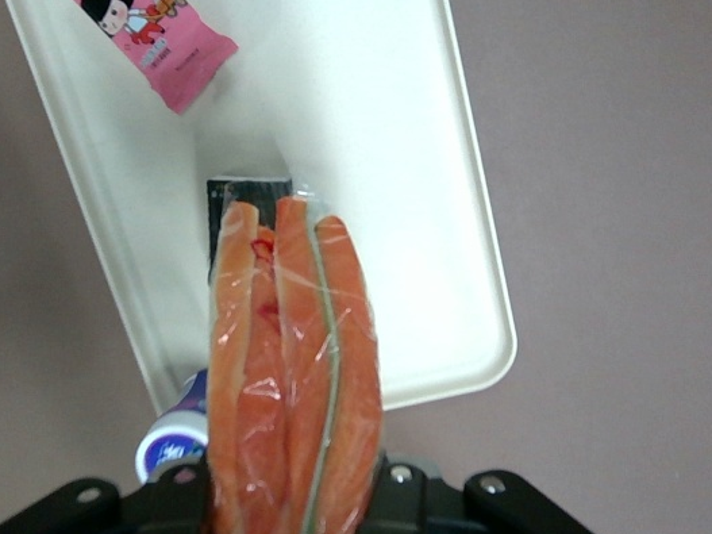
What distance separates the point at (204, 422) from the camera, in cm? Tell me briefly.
31.2 cm, roughly.
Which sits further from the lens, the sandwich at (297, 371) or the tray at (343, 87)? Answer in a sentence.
That would be the tray.
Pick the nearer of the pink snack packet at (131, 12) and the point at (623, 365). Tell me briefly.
the pink snack packet at (131, 12)
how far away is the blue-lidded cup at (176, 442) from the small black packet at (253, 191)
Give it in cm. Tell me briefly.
Roughly 15.9 cm in a straight line.
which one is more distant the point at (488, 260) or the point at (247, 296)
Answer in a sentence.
The point at (488, 260) is deeper.
